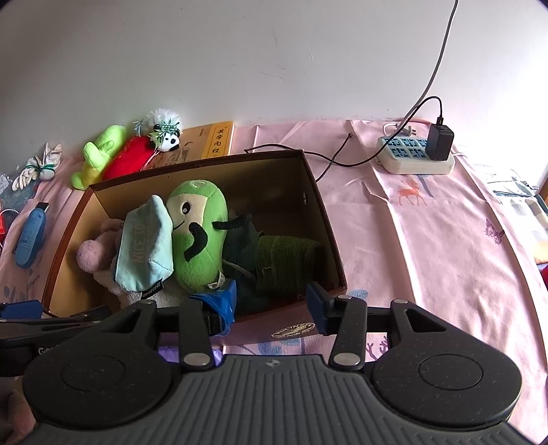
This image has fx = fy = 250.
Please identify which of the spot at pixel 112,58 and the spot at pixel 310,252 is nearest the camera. spot at pixel 310,252
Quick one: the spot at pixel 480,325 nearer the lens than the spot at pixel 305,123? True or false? True
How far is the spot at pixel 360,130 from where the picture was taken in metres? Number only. 0.558
